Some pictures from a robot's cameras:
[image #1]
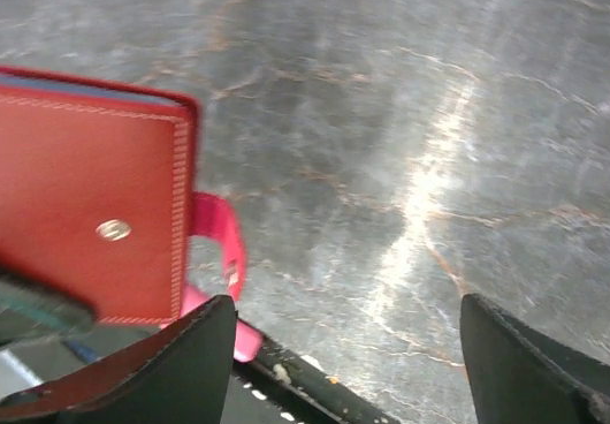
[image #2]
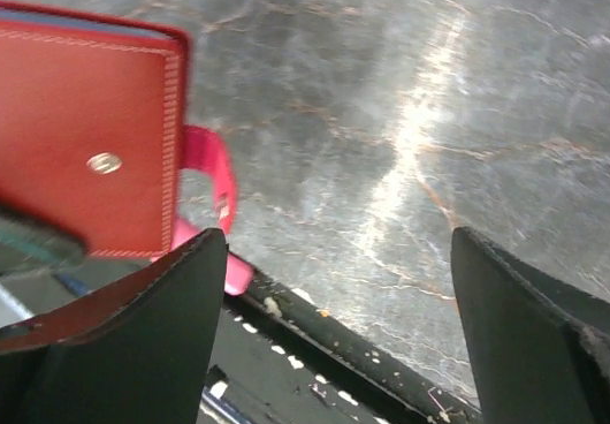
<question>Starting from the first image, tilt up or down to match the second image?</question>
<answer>down</answer>
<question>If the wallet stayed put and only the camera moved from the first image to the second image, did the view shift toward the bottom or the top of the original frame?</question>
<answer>the bottom</answer>
